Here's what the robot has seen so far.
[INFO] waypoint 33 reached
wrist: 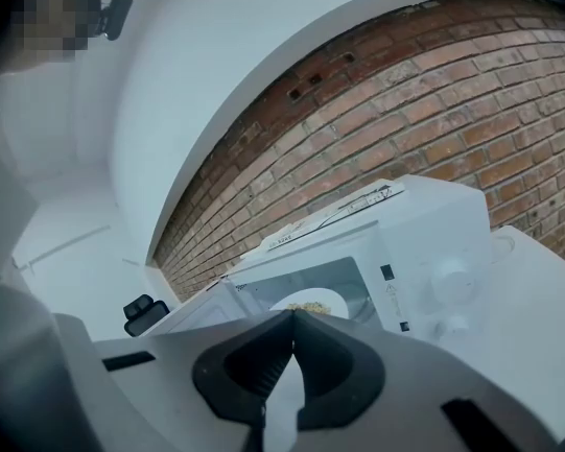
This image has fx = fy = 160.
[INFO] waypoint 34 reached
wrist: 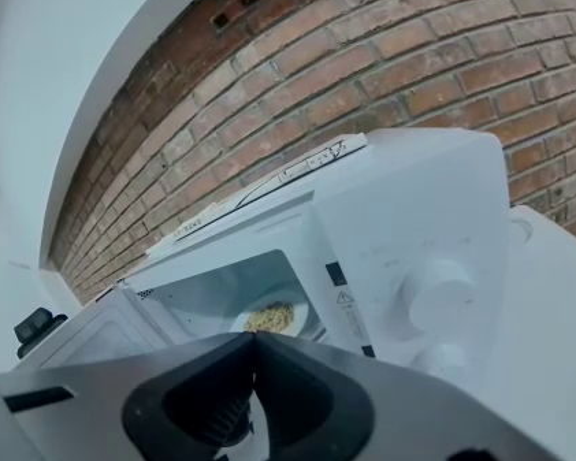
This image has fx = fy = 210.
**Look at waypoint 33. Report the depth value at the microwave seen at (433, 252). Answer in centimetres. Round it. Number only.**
10

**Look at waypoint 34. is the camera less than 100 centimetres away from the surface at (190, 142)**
yes

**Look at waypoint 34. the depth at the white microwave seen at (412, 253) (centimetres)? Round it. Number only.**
10

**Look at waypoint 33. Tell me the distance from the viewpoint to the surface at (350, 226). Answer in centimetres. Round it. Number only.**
17

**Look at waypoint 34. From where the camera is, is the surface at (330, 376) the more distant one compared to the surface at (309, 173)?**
no

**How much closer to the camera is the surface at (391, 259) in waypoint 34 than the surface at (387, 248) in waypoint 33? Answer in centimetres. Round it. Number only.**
2

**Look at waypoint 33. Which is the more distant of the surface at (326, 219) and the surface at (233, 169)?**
surface at (233, 169)

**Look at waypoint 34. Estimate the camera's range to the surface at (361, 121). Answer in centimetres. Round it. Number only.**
36

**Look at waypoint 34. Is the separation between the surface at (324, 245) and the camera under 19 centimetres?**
yes

